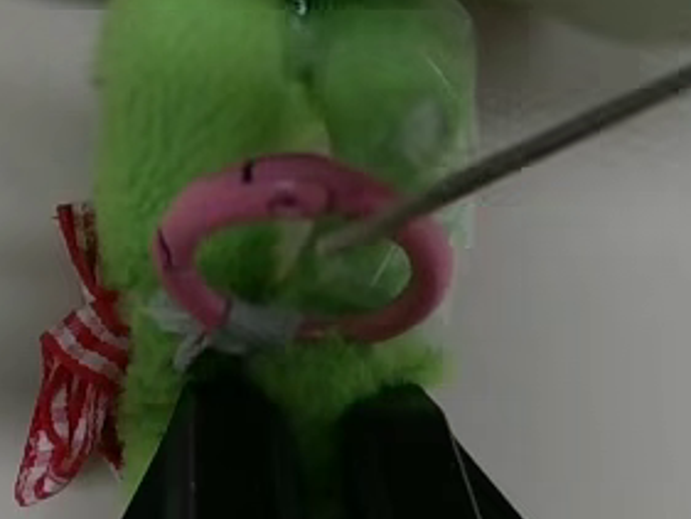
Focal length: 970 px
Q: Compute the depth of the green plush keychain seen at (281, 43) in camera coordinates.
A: Somewhere near 8.6 cm.
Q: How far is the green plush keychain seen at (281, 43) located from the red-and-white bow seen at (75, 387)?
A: Best guess: 4.1 cm.
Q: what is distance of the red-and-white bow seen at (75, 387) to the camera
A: Depth: 9.7 cm.
